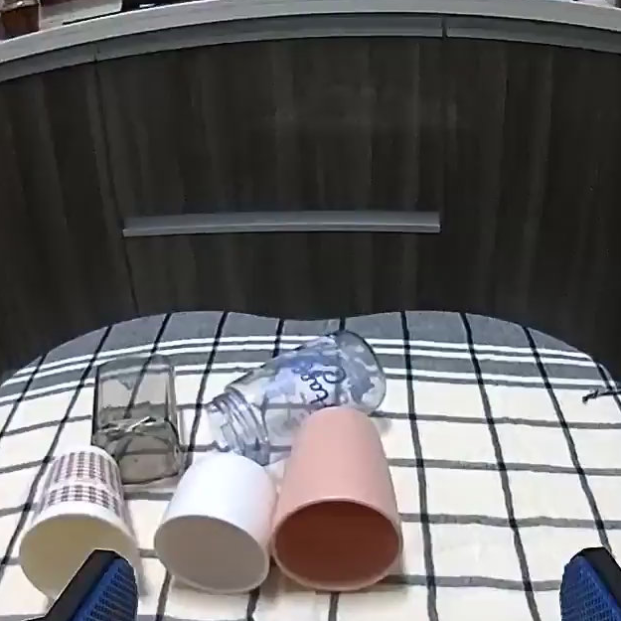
Input: If you read the photo like a line of Hebrew text, does the white cup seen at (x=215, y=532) come before or after the middle?
Output: After.
Input: To move the white cup toward the middle of the image, do I slide it right or left?
Output: Right.
